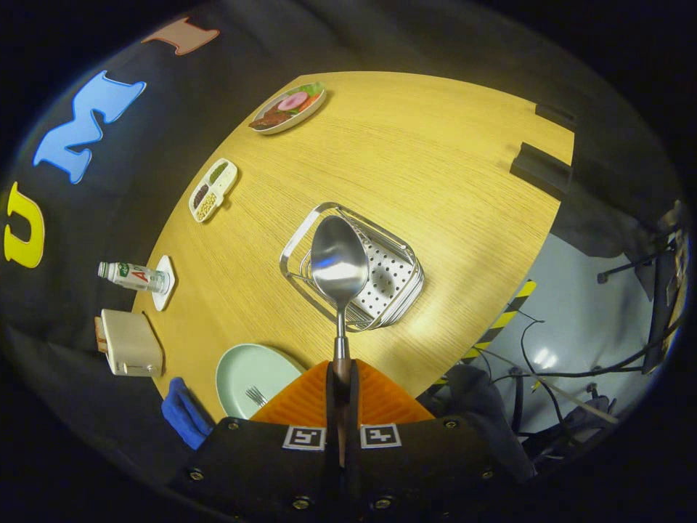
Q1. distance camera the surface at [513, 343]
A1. 0.737m

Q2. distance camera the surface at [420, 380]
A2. 0.203m

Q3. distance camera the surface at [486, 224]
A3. 0.225m

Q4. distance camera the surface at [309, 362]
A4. 0.260m

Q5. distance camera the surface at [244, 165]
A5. 0.476m

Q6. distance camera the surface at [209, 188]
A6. 0.485m

